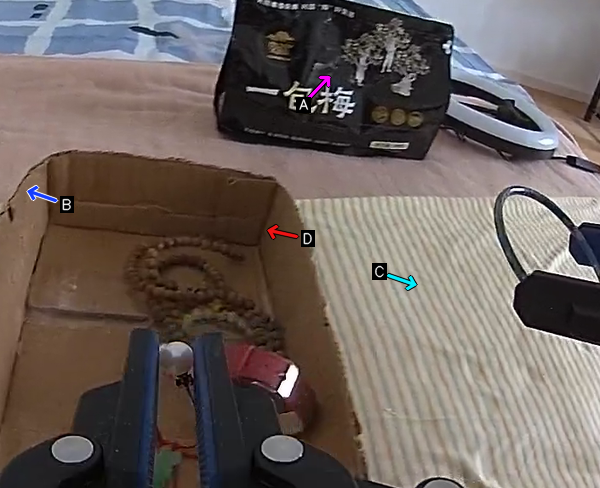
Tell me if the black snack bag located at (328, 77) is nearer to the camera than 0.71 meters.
yep
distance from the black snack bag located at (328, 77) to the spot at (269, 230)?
0.204 meters
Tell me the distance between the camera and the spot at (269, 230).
0.360 meters
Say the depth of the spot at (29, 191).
0.287 meters
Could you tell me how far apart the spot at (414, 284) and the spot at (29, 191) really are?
0.286 meters
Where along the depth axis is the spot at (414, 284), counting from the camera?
0.404 meters
